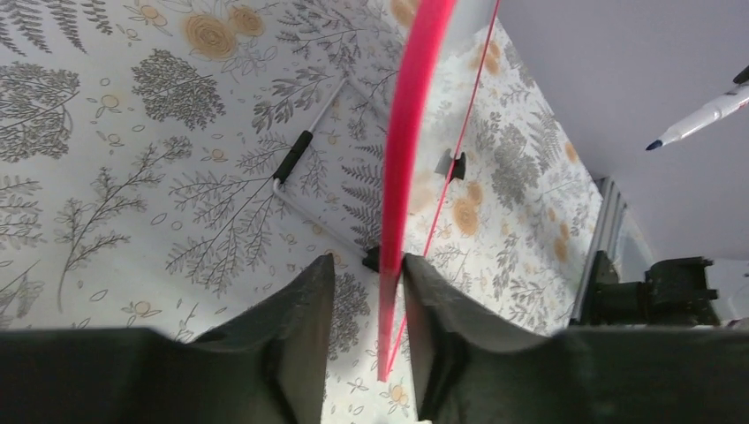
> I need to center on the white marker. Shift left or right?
right
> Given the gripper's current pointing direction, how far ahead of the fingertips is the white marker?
6.7 cm
